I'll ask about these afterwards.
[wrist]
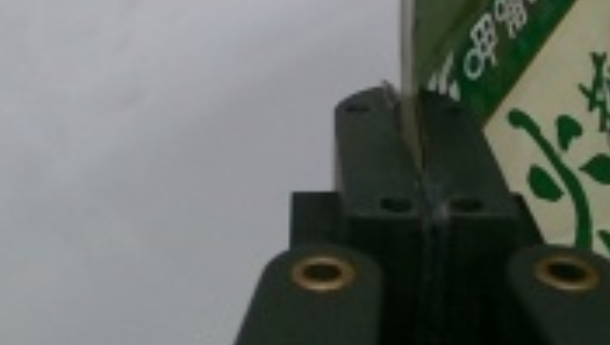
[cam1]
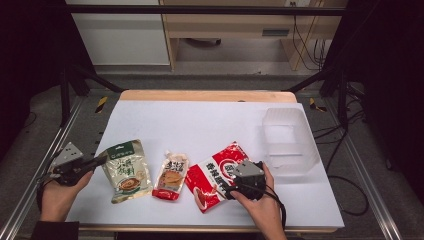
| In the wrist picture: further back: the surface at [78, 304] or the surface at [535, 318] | The surface at [78, 304] |
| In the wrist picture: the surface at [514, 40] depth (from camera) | 14.0 cm |
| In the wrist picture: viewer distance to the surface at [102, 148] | 23.6 cm |
